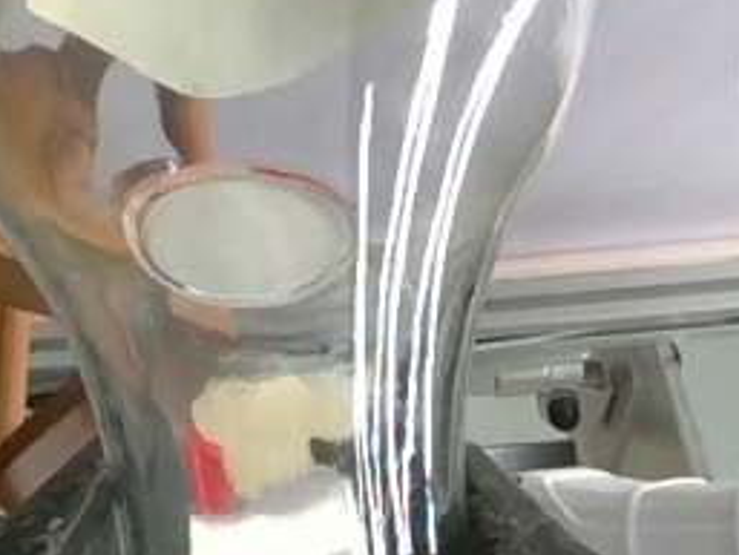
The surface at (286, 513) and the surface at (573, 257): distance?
22.9 inches
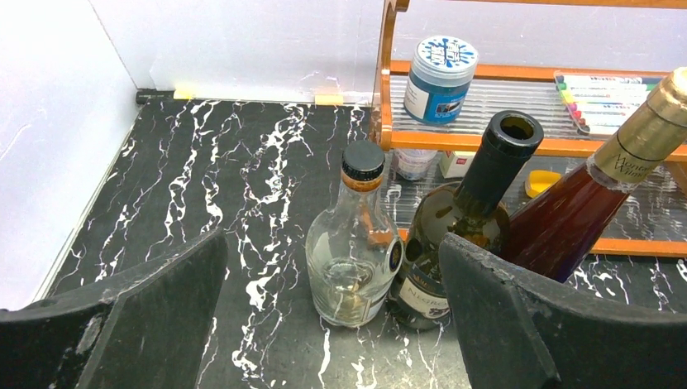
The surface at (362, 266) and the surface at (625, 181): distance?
7.4 inches
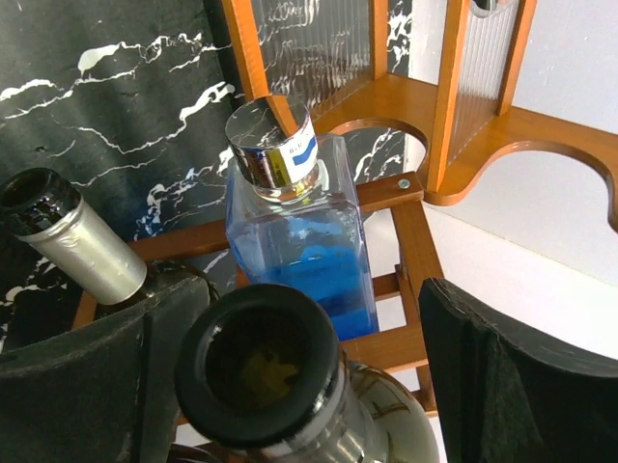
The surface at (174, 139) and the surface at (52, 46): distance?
3.7 inches
